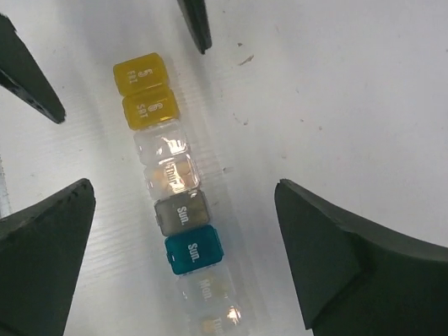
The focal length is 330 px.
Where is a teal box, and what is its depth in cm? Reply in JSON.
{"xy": [196, 249], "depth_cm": 24.2}
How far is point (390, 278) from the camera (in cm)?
6.7
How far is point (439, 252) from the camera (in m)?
0.071
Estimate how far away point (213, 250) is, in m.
0.242
